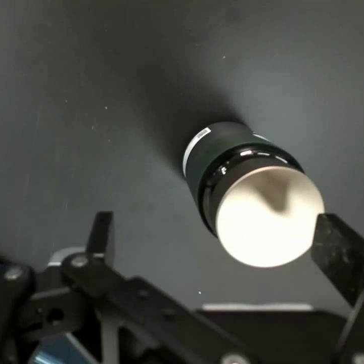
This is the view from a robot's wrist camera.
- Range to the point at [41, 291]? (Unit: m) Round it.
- 0.10 m.
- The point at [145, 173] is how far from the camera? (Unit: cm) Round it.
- 29 cm.
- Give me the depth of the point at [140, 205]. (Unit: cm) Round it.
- 30 cm.
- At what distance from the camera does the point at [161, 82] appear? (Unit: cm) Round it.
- 27 cm.
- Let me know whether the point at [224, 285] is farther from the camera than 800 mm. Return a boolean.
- False
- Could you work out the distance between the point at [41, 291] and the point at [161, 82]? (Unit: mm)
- 201 mm.
